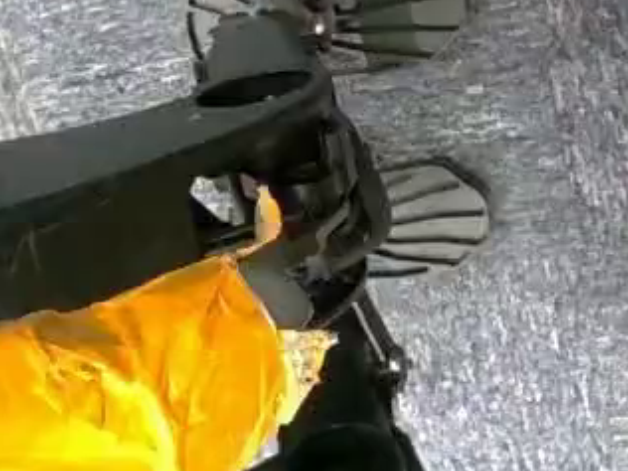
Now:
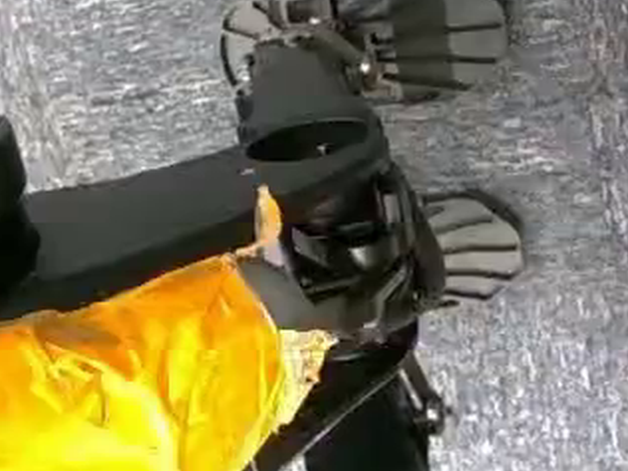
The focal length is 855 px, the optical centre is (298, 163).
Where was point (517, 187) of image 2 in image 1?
[482, 153]
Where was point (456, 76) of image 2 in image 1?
[418, 44]
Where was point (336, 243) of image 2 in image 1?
[281, 184]
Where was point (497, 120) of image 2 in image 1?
[461, 87]
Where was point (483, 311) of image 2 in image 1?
[453, 276]
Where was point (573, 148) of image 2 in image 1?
[534, 112]
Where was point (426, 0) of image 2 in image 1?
out of view
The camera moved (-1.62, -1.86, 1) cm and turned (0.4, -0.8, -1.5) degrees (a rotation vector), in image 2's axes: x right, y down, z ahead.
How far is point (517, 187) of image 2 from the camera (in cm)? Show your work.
Same point in image 1: (482, 153)
Lens distortion: small
With the camera's turn undone = (482, 153) rotated by (-0.4, 0.8, 1.5) degrees = (495, 164)
Shift in y = 164 - 187 = -23 px
Pixels from centre = 164 - 163 = 1 px
Depth = (focal length * move down - pixels from centre * move ahead) / shift = (855 * (-1.86) - 1 * 1) / (-23) = (-1590.3 - 1) / (-23) = -1591.3 / (-23) = 69.2 cm
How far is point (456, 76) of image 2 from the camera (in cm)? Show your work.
Same point in image 1: (418, 44)
Lens distortion: small
With the camera's turn undone = (418, 44) rotated by (-0.4, 0.8, 1.5) degrees = (433, 53)
Shift in x = 433 - 456 = -23 px
Pixels from centre = 433 - 298 = 135 px
Depth = (focal length * move right - pixels from centre * move ahead) / shift = (855 * (-1.62) - 135 * 1) / (-23) = (-1385.1 - 135) / (-23) = -1520.1 / (-23) = 66.1 cm
